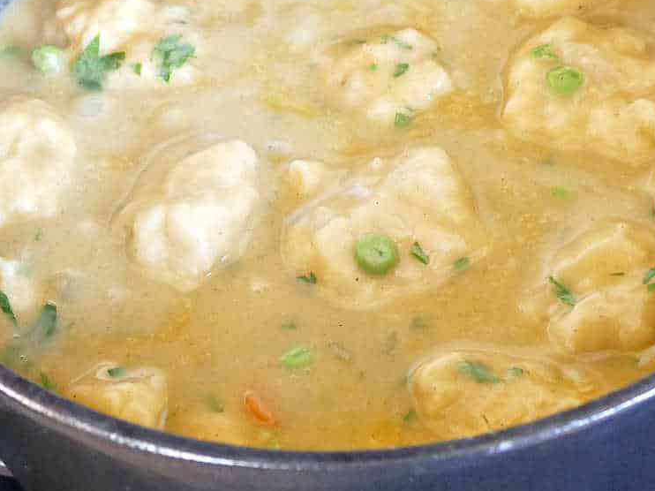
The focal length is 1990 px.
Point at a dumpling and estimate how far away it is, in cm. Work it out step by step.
Pixel: (390, 214)
Edges: (282, 239), (475, 212)
Apparent size = sqrt((475 - 282)^2 + (239 - 212)^2) = 195 px
Physical size ≈ 5.0 cm
Depth = focal length * physical size / apparent size = 1990 * 5.0 / 195 = 51.0 cm
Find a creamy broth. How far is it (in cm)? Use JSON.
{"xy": [374, 154], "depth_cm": 54.2}
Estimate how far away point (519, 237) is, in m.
0.52
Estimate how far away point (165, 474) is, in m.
0.40
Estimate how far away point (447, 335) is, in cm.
49.7
